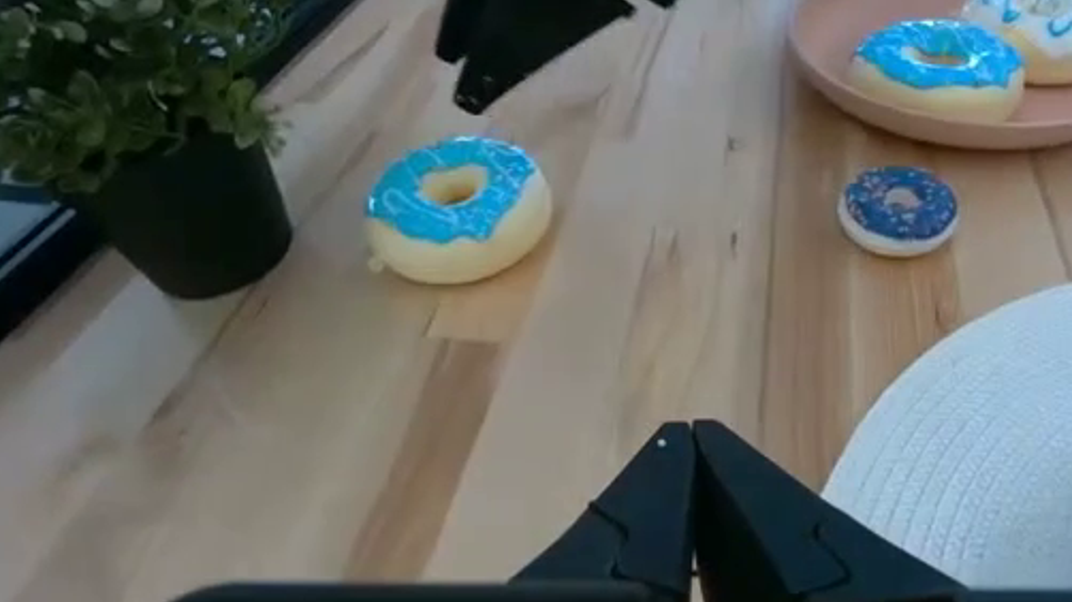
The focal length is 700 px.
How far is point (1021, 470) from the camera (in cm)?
21.9
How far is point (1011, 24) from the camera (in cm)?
35.1
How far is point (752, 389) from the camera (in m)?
0.251
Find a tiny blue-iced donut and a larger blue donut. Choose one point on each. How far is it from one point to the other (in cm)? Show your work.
Tiny blue-iced donut: pixel (895, 210), depth ≈ 29.0 cm
Larger blue donut: pixel (436, 223), depth ≈ 28.3 cm
Difference in the image plane ≈ 19.1 cm
Depth difference = 29.0 - 28.3 = 0.7 cm
Total distance = √(difference in the image plane² + depth difference²) = √(19.1² + 0.7²) = 19.1 cm
